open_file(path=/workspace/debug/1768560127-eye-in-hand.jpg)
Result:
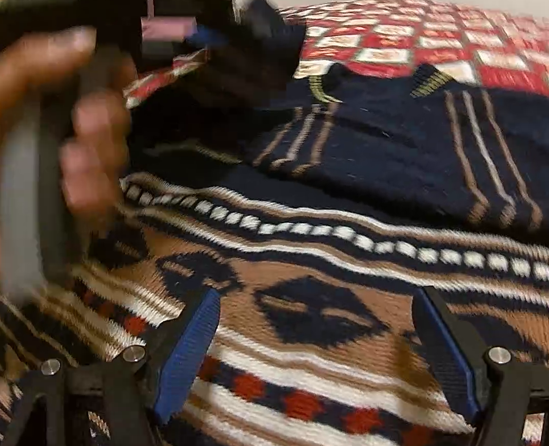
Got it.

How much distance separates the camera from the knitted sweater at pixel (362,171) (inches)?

7.9

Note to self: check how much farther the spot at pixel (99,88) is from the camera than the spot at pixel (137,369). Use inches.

1.7

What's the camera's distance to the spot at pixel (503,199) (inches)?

5.9

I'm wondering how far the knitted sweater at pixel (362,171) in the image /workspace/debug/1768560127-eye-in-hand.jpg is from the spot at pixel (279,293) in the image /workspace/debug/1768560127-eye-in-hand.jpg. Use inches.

4.0

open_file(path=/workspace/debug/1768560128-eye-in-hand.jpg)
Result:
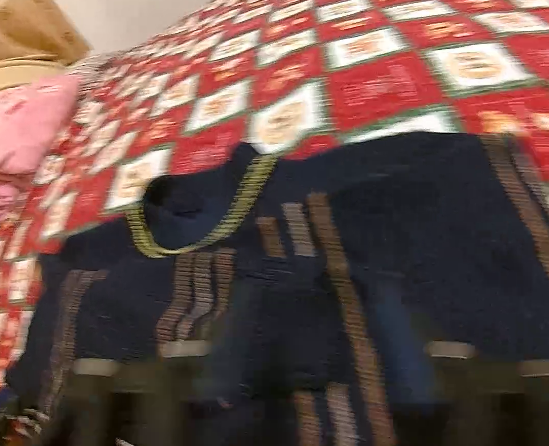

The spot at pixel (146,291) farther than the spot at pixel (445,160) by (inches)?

2.4

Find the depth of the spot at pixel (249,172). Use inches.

8.9

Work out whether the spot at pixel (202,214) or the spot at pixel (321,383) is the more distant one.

spot at pixel (202,214)

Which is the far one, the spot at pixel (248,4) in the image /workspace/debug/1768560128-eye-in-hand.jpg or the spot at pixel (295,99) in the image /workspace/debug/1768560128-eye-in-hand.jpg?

spot at pixel (248,4) in the image /workspace/debug/1768560128-eye-in-hand.jpg

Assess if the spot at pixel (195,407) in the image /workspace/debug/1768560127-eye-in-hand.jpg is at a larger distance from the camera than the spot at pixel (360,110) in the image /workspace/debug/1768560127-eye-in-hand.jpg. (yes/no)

no

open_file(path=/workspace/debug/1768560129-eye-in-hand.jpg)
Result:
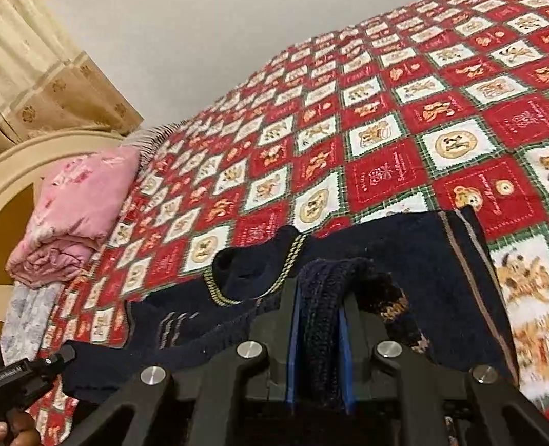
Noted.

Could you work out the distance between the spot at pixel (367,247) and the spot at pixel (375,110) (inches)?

11.5

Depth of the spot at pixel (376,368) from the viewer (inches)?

2.8

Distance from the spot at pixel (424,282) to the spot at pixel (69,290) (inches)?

37.1

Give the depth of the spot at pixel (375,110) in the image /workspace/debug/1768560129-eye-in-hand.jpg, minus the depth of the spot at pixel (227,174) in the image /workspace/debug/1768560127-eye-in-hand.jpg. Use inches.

8.8

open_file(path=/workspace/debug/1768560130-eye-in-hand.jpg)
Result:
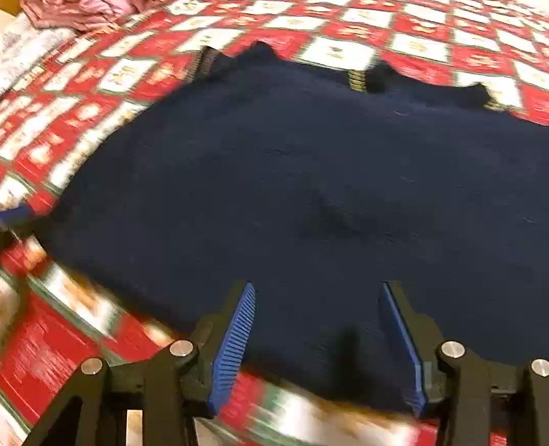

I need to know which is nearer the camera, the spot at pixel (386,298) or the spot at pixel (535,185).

spot at pixel (386,298)

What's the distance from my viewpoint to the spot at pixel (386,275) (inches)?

6.7

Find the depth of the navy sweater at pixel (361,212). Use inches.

7.5

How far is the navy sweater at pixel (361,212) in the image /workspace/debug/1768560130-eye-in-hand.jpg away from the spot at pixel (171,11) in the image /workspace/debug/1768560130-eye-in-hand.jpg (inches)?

24.6

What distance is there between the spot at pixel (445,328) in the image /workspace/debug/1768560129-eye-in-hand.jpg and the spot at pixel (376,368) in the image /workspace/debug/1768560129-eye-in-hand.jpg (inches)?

5.8

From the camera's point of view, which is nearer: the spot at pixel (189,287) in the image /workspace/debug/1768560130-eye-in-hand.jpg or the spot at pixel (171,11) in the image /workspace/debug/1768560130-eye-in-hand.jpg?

spot at pixel (189,287) in the image /workspace/debug/1768560130-eye-in-hand.jpg

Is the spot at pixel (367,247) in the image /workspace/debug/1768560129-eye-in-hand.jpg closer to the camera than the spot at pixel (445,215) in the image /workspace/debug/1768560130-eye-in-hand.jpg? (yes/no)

no

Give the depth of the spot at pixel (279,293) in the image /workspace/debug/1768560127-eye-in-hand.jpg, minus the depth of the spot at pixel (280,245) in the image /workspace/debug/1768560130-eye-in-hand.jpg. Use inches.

-1.3

